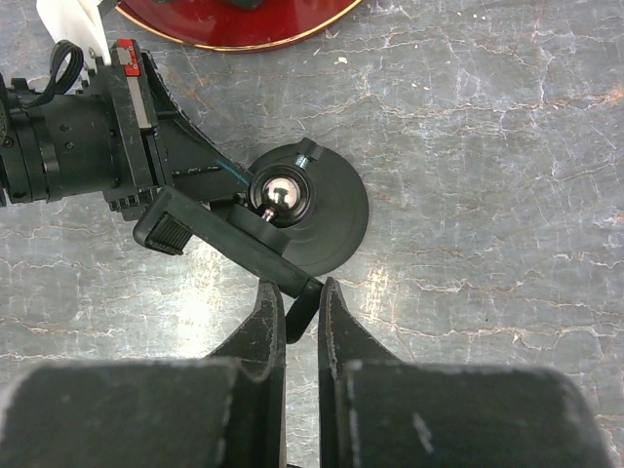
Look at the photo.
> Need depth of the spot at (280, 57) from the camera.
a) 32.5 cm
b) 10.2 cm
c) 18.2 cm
a) 32.5 cm
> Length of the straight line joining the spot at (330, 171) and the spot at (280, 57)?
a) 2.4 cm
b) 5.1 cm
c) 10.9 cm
c) 10.9 cm
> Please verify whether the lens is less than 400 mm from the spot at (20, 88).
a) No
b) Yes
b) Yes
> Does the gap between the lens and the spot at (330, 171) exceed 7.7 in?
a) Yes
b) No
a) Yes
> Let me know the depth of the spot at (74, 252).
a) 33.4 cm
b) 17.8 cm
a) 33.4 cm
